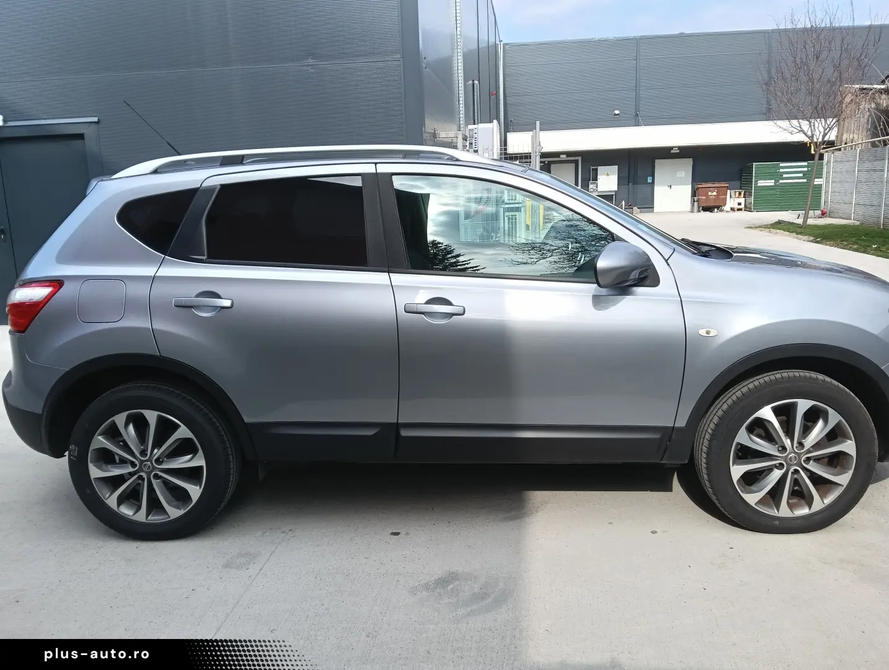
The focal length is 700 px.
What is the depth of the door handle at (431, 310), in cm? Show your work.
Edge pixels: (404, 309), (465, 309)
Actual size: about 23.8 cm
Apparent size = 465 - 404 = 61 px
Depth = focal length * actual size / apparent size = 700 * 23.8 / 61 = 273.1 cm
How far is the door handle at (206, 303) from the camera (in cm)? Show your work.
Edge pixels: (172, 301), (232, 304)
Actual size: about 23.8 cm
Apparent size = sqrt((232 - 172)^2 + (304 - 301)^2) = 60 px
Depth = focal length * actual size / apparent size = 700 * 23.8 / 60 = 277.7 cm
